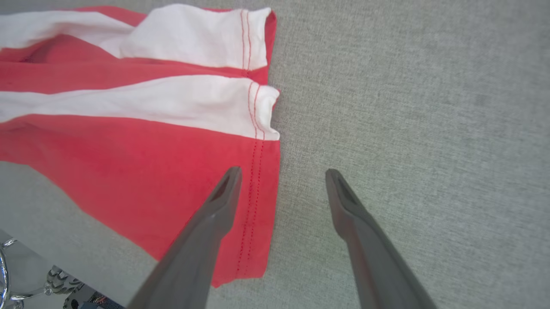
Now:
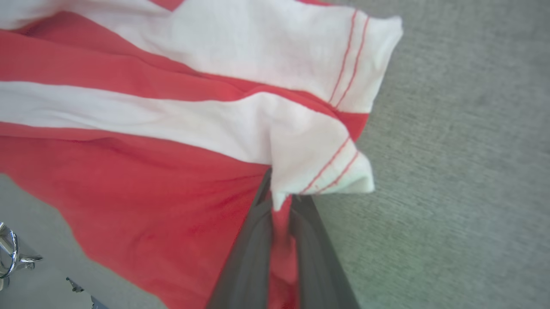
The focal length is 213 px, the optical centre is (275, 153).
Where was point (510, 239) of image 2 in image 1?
[433, 167]
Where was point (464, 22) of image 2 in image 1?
[378, 28]
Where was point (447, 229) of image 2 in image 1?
[387, 165]
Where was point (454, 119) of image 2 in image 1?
[380, 89]
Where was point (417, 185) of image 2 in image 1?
[362, 136]
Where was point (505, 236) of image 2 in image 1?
[429, 165]
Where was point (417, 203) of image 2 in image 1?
[364, 148]
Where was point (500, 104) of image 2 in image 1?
[408, 75]
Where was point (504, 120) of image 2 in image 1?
[413, 85]
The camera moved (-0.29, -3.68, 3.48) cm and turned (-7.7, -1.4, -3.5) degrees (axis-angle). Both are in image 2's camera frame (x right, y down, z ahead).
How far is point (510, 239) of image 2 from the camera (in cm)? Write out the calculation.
Match in image 1: (433, 167)
Lens distortion: too large to triangulate
Depth ≈ 8.0 cm
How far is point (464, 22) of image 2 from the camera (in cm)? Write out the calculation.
Match in image 1: (378, 28)
Lens distortion: too large to triangulate
Depth ≈ 7.9 cm
